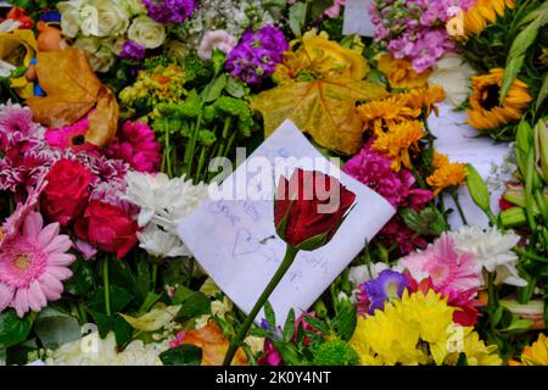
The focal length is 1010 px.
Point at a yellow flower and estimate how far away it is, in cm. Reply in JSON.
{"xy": [320, 60], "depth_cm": 100.6}
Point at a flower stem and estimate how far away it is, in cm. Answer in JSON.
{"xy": [261, 302], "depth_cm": 67.2}
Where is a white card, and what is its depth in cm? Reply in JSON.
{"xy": [256, 240], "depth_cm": 89.3}
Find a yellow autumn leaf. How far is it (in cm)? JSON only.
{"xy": [320, 110], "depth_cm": 97.1}
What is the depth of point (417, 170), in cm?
92.9
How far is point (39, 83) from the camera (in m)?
0.989
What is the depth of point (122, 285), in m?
0.877
